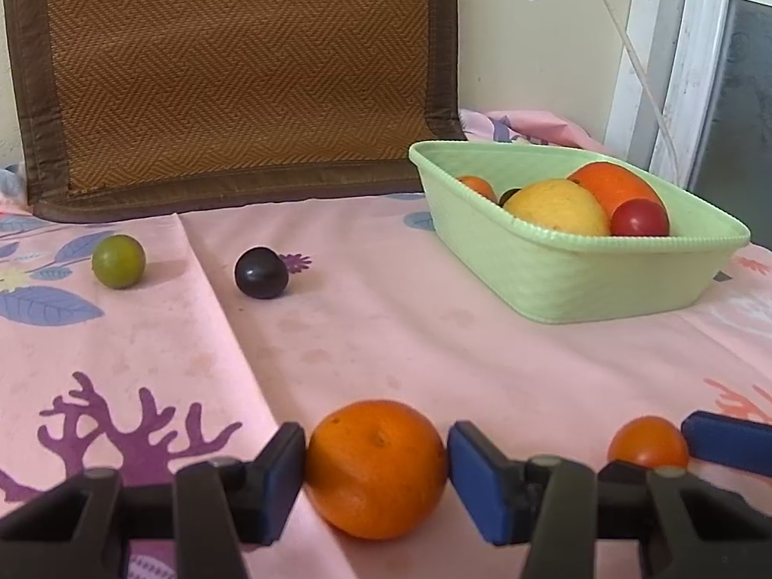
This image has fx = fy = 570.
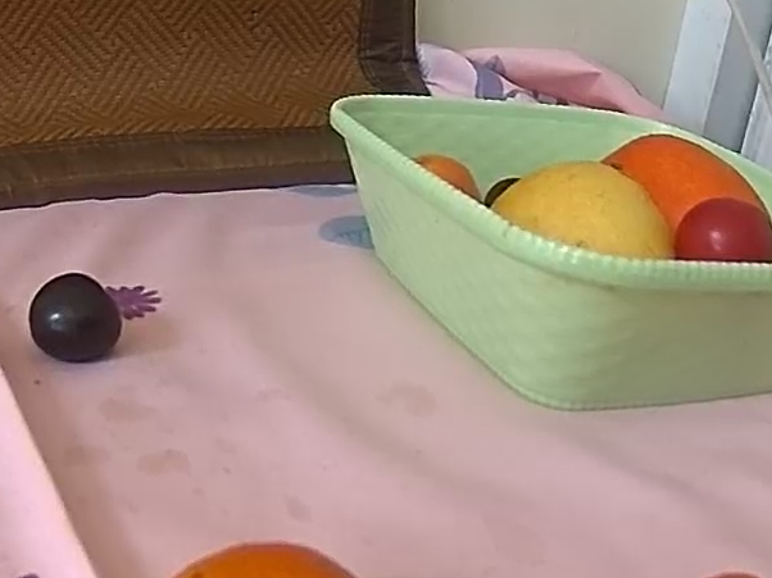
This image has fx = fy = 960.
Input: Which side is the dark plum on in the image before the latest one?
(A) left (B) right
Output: A
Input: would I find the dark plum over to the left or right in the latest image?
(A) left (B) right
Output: A
